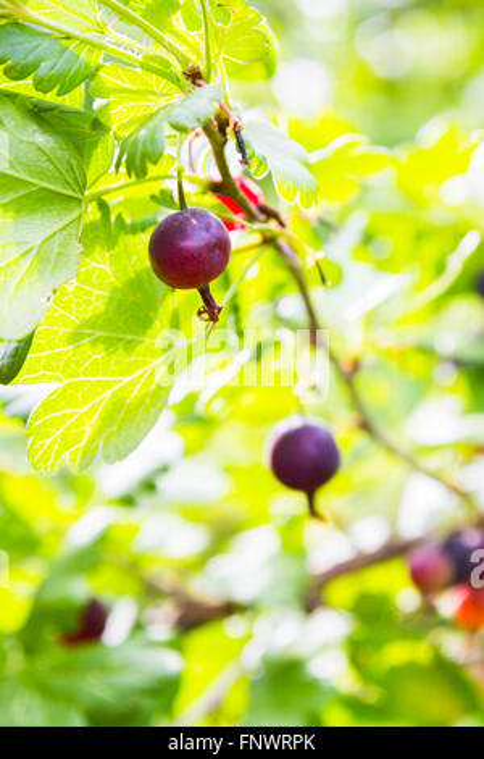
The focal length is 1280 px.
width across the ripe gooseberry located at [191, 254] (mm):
12
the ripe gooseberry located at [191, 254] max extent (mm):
17
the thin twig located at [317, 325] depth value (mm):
242
